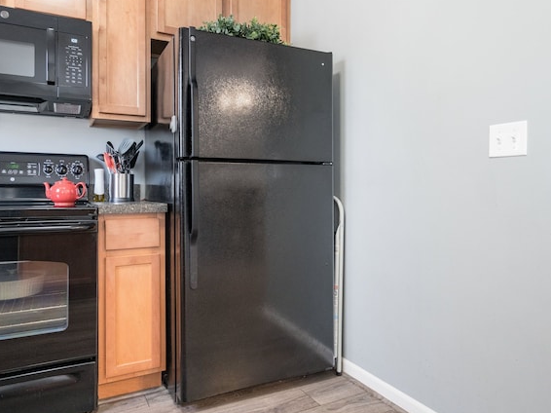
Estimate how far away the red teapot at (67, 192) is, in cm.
171.6
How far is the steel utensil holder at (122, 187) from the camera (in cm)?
201.0
